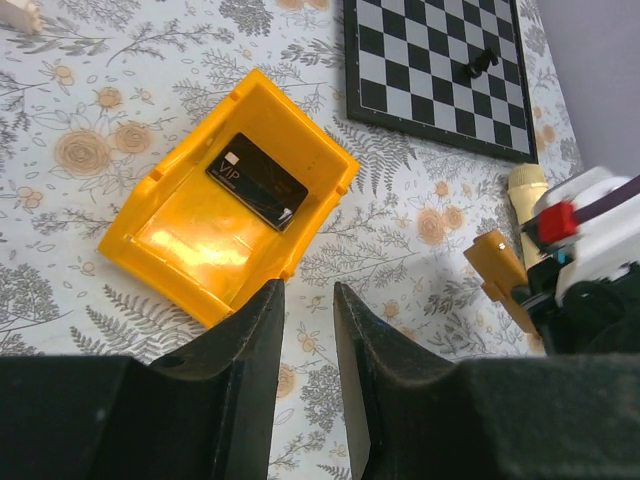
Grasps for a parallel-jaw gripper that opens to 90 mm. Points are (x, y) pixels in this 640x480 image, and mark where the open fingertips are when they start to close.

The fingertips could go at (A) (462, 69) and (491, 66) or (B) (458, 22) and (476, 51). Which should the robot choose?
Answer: A

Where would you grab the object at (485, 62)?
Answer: [[468, 53], [485, 81]]

